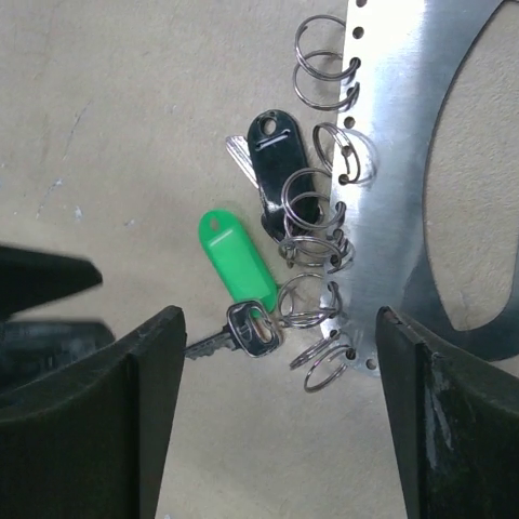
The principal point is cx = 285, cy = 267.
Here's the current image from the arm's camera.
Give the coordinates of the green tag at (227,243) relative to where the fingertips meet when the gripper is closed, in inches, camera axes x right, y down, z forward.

-0.9, -1.0, 1.6

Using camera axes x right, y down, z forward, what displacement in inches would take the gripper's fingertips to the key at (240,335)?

-0.7, 0.5, 2.0

